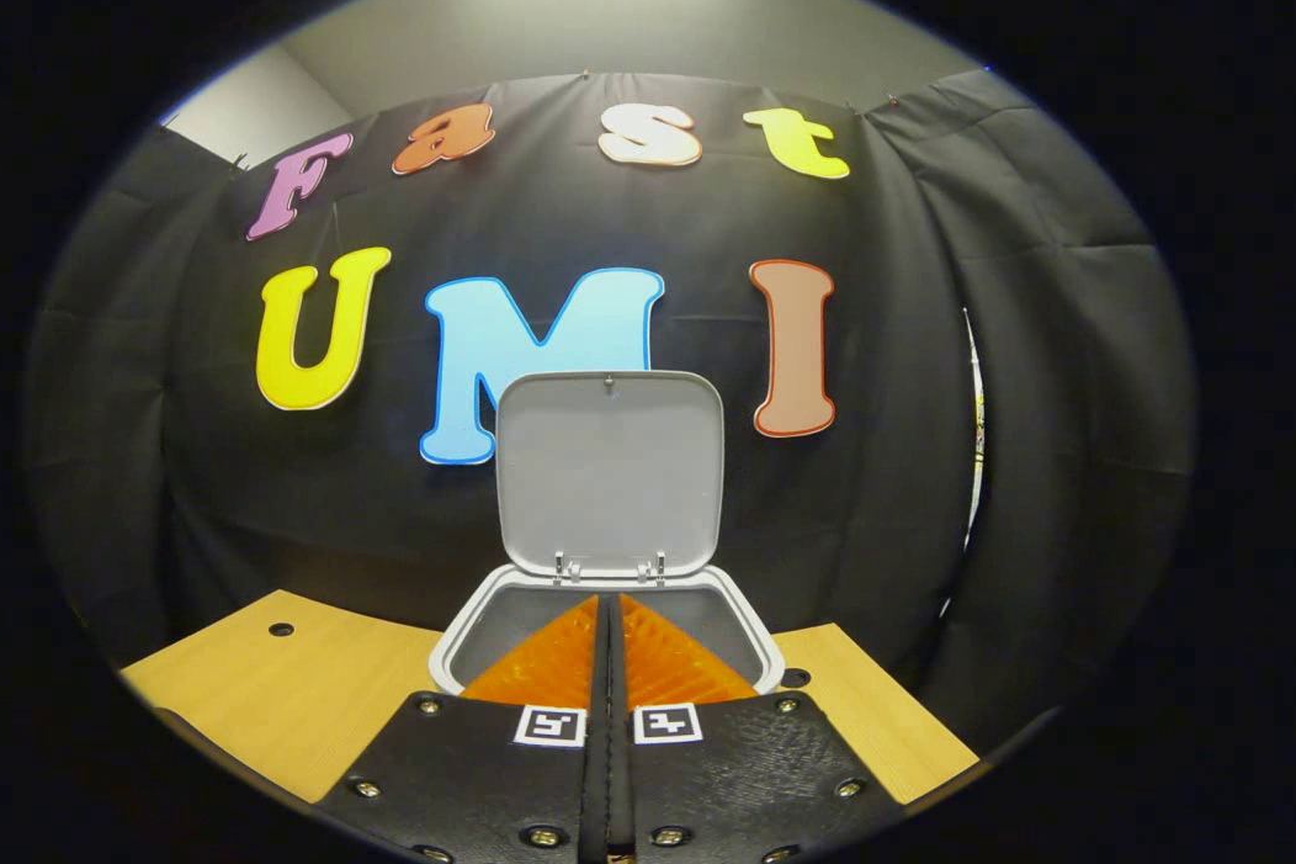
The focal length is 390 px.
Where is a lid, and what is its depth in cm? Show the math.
Location: (606, 434)
Endpoints: (497, 473), (722, 473)
Size in the image = 722 - 497 = 225 px
Physical size: about 18.4 cm
Depth = focal length * physical size / size in the image = 390 * 18.4 / 225 = 31.9 cm
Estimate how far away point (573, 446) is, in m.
0.304
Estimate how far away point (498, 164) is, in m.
0.501
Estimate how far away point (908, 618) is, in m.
0.508
